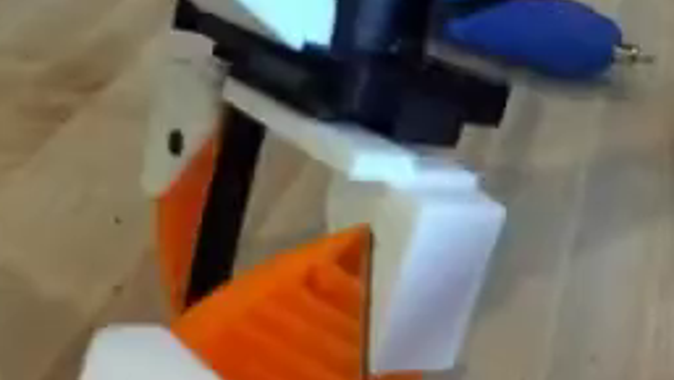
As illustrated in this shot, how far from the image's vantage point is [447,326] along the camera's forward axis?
26.8 cm

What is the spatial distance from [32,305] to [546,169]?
268mm

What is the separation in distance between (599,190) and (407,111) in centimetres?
25.8

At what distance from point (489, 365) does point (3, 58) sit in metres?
0.371

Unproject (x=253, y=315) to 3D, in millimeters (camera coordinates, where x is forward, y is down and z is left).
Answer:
(162, 21, 14)

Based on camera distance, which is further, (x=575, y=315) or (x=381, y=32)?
(x=575, y=315)

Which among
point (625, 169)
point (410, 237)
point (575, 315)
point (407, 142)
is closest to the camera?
point (410, 237)

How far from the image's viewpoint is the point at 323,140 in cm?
26.7

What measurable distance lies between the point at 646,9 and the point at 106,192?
0.407 meters

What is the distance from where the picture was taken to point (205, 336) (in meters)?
0.155

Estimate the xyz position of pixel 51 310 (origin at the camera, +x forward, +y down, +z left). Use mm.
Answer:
(412, 52, 123)

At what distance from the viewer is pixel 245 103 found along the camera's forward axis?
0.289 metres

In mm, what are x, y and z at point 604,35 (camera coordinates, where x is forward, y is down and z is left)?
(560, -91, -157)

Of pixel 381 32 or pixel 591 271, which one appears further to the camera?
pixel 591 271

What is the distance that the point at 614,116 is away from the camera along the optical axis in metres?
0.553

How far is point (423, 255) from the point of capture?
251 millimetres

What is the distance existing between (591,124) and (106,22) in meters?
0.322

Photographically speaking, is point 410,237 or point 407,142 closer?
point 410,237

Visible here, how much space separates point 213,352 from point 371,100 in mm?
123

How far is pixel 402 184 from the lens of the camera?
25.6cm

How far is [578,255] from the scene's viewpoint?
0.449 metres

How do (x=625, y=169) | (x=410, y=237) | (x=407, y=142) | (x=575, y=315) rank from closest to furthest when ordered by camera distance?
1. (x=410, y=237)
2. (x=407, y=142)
3. (x=575, y=315)
4. (x=625, y=169)

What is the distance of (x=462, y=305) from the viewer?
0.881 ft
